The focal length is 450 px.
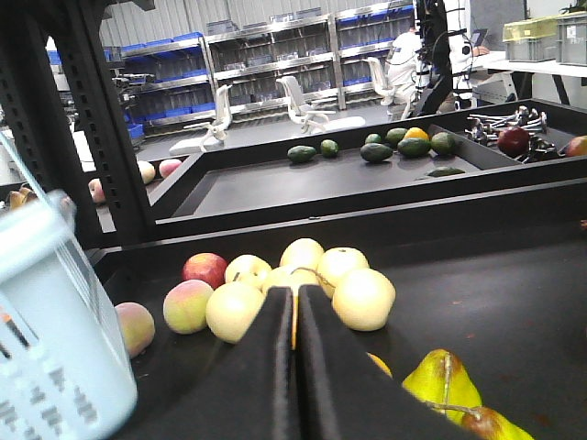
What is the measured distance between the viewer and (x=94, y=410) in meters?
0.343

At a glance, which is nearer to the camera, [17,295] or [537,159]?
[17,295]

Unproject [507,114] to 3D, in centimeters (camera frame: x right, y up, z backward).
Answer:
(73.5, 31.7, -154.6)

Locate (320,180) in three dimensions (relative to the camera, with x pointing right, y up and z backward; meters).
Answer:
(0.086, 0.078, -1.302)

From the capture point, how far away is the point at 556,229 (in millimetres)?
780

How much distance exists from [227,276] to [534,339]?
41.9 cm

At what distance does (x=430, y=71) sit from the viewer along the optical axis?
8.070ft

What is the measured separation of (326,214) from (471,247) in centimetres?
28.5

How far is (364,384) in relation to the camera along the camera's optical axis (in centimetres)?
7.4

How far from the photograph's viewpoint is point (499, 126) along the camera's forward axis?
144.5 cm

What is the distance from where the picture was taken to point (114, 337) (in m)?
0.395

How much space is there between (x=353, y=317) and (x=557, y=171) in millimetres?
575

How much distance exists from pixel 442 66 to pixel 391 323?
2.103 m

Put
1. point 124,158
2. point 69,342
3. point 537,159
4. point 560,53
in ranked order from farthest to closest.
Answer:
point 560,53, point 537,159, point 124,158, point 69,342

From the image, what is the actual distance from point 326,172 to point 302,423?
1271mm

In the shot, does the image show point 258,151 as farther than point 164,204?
Yes

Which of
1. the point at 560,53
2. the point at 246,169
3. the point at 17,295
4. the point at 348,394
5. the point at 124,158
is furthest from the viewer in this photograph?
the point at 560,53

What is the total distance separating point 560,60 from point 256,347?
8.748 ft

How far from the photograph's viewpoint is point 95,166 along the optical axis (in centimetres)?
84.9

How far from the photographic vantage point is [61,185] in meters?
0.874

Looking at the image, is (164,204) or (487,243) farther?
(164,204)

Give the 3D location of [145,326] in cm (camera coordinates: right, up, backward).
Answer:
(-20.4, -16.8, -64.3)

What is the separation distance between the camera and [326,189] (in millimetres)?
1205
